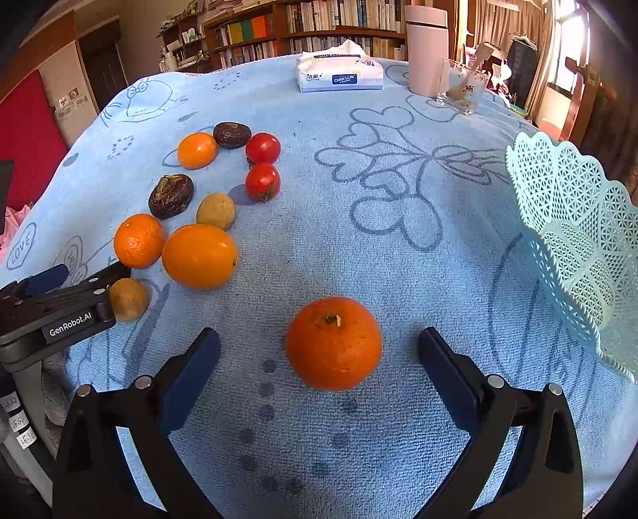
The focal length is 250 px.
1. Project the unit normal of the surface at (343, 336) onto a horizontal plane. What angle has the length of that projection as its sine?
approximately 8°
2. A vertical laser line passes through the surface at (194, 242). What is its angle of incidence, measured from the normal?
approximately 12°
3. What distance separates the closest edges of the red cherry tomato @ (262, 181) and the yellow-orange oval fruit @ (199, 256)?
approximately 1.8 inches
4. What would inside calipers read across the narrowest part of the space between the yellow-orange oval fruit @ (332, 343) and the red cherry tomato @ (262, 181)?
approximately 3.6 inches
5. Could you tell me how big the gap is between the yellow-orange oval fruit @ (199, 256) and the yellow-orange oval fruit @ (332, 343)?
approximately 1.8 inches
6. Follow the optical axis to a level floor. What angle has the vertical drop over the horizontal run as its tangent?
approximately 57°
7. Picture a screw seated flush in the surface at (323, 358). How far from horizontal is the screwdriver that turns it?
approximately 62°
